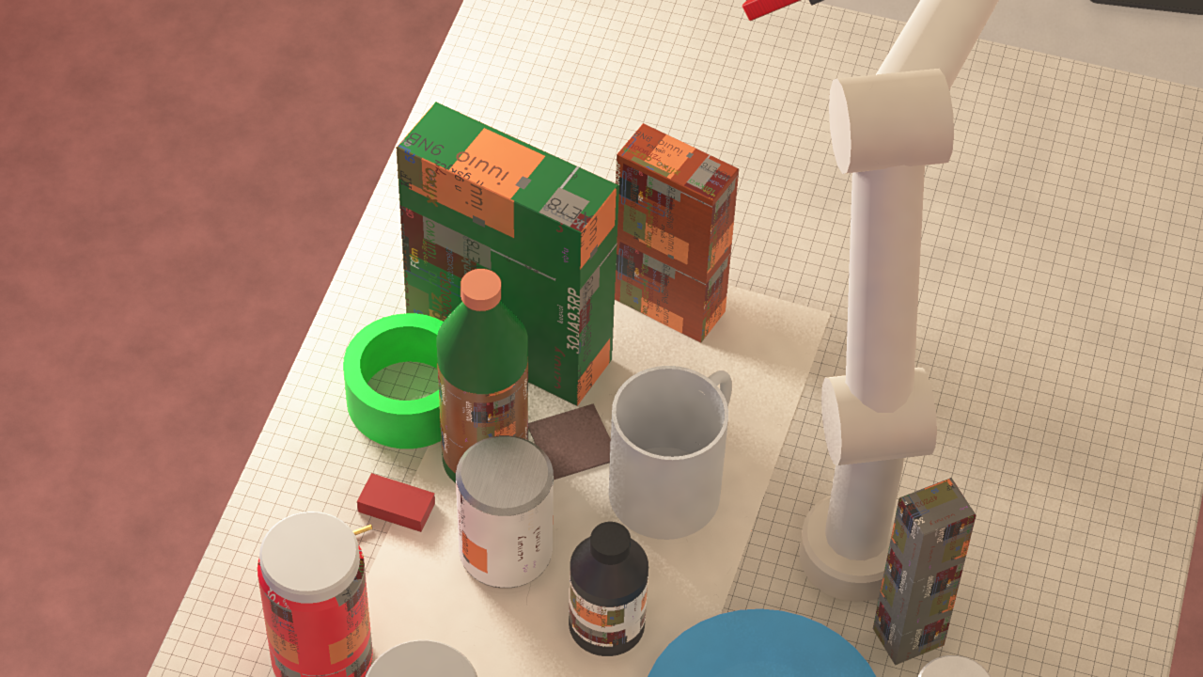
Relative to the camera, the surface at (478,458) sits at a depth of 1.9 meters.
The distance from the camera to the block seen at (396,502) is 2.0 meters.
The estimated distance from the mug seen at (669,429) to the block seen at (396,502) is 0.2 meters.
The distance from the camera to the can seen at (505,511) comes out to 1.9 meters.
